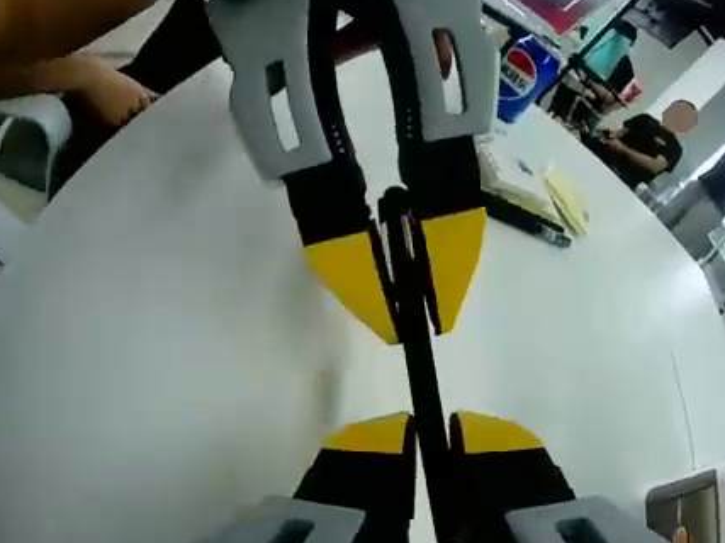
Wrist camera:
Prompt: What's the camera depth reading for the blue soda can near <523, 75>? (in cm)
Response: 33.2 cm

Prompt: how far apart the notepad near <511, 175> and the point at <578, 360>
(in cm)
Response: 16.1 cm

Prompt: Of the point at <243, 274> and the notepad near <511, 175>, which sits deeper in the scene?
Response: The notepad near <511, 175>

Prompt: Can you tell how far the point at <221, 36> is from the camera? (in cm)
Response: 8.4 cm

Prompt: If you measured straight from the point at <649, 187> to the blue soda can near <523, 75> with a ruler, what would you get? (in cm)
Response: 206.5 cm

